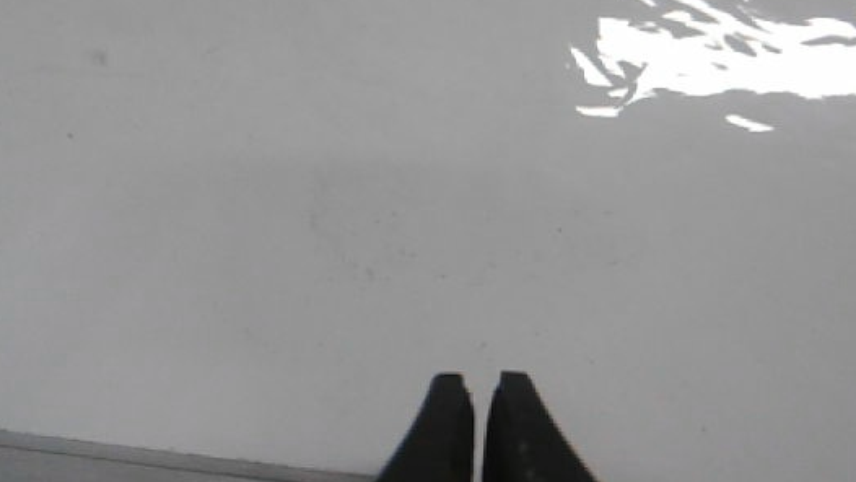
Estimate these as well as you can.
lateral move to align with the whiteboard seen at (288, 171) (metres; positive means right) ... -0.038
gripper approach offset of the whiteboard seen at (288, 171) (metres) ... 0.057
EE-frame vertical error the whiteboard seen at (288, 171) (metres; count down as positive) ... -0.021
